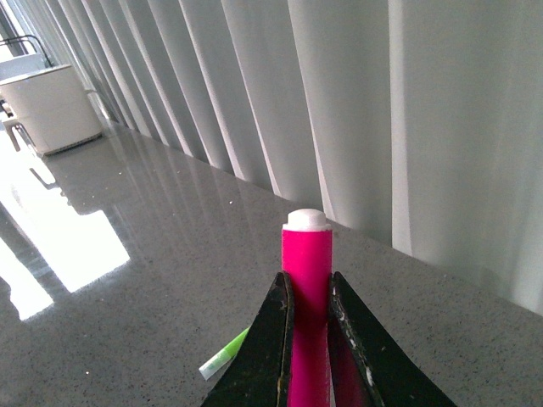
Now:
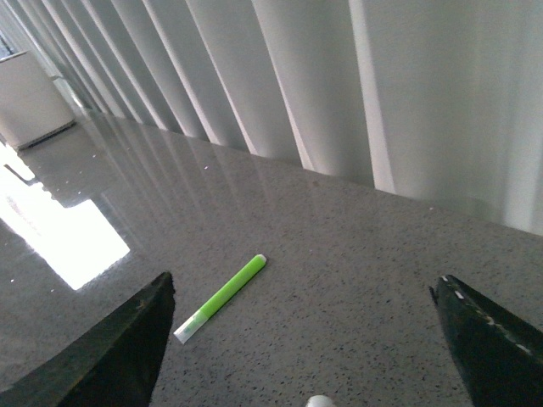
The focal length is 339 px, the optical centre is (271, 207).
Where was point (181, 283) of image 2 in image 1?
[205, 318]
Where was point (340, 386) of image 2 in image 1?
out of view
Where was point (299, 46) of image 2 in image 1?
[338, 114]
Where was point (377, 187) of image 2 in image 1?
[394, 247]
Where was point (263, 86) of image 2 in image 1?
[296, 138]
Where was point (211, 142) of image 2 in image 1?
[236, 176]
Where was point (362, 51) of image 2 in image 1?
[399, 135]
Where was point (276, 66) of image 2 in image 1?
[314, 127]
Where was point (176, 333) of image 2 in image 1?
[200, 369]
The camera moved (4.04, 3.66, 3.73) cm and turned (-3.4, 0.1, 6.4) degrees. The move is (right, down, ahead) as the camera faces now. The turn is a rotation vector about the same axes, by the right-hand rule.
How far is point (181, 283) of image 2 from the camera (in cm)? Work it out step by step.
Match in image 1: (205, 318)
Lens distortion: small
Corrected for the turn = (205, 318) rotated by (3.4, -0.1, -6.4) degrees = (217, 303)
Disparity in x = 217 - 181 = 36 px
Pixels from centre = 217 - 271 = -54 px
Depth = (focal length * move right - pixels from centre * move ahead) / disparity = (339 * 4.04 - (-54) * 3.73) / 36 = (1369.56 - (-201.42)) / 36 = 1570.98 / 36 = 43.6 cm
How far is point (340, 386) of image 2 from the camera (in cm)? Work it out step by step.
Match in image 1: out of view, so can't triangulate
Depth: about 28.0 cm
